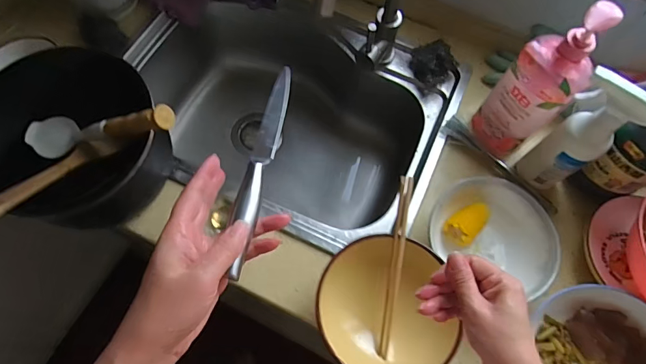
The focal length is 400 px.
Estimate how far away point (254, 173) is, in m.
0.364
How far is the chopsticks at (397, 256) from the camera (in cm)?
52.7
